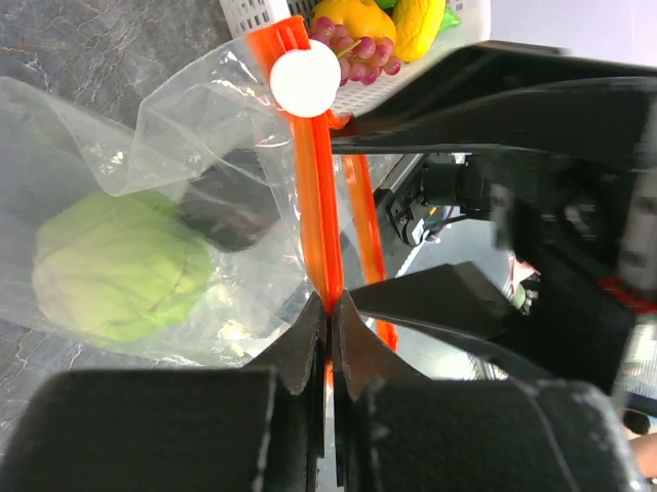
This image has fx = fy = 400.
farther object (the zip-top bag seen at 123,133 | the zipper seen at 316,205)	The zip-top bag.
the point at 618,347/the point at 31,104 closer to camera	The point at 618,347.
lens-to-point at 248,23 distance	29.8 centimeters.
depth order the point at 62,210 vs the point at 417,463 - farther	The point at 62,210.
